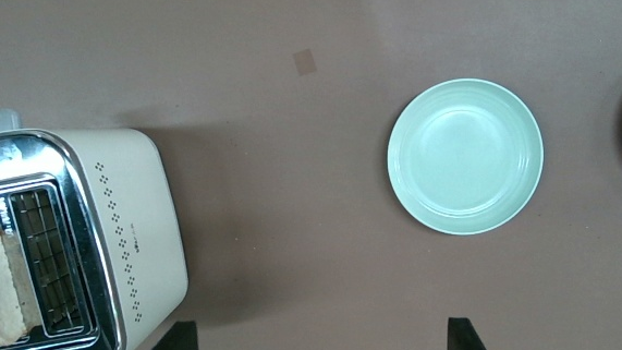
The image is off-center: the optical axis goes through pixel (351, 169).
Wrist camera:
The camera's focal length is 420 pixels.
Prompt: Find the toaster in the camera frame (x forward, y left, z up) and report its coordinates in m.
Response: 0.386, 0.239, -0.091

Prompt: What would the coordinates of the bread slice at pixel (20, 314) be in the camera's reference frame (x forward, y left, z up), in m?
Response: 0.385, 0.305, -0.134

